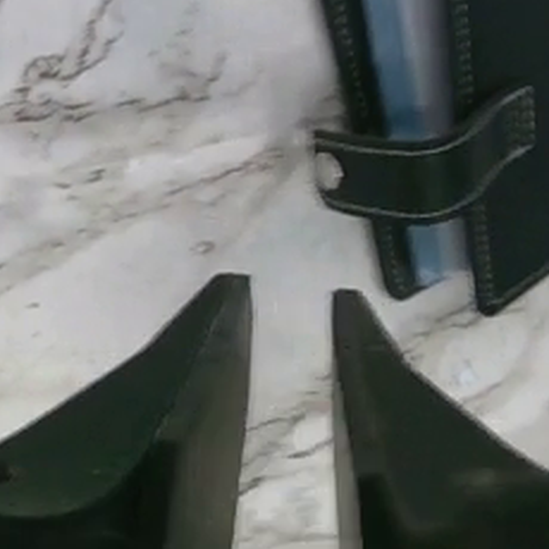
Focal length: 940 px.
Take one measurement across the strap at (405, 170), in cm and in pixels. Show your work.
Physical size ≈ 5.7 cm
Endpoints: (321, 189), (533, 142)
Size in the image = √((533 − 321)² + (189 − 142)²) = 217 px
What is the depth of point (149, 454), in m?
0.080
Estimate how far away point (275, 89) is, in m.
0.244
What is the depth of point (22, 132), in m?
0.219
